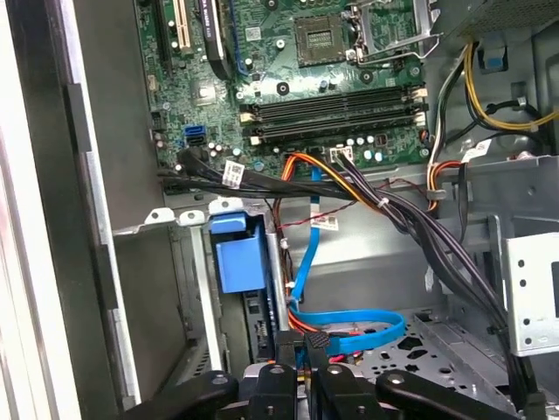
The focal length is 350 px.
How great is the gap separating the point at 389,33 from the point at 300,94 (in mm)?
95

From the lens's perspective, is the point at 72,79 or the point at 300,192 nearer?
the point at 72,79

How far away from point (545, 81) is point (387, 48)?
150 mm

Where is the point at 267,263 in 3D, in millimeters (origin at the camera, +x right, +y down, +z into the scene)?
(-5, 27, 189)

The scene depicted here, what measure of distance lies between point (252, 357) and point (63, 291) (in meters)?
0.098

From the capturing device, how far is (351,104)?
30.3 cm

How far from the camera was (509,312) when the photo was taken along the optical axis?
175 mm

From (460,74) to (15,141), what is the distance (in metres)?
0.331

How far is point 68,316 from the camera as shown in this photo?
16.0cm

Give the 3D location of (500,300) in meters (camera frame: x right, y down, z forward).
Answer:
(0.135, 0.052, 0.207)

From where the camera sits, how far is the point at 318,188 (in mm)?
258

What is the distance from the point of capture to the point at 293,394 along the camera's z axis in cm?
9.8

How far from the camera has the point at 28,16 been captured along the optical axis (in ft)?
0.501

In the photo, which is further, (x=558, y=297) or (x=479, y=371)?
(x=479, y=371)

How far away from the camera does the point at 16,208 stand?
0.157m

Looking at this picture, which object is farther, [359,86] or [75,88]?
[359,86]

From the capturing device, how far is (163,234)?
31.4cm

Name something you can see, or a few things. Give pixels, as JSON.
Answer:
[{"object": "looped blue data cable", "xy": [350, 340]}]
